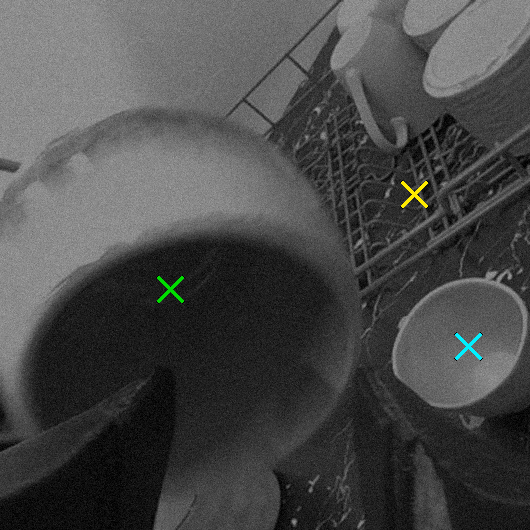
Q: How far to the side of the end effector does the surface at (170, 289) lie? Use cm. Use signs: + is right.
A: -3.5
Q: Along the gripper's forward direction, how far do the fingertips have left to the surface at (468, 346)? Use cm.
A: 14.4
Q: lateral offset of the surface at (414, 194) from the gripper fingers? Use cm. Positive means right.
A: +12.6
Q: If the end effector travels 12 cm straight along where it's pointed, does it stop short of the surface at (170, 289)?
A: No
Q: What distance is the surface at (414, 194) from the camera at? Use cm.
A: 55.0
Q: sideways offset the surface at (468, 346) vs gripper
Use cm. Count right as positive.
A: +12.6
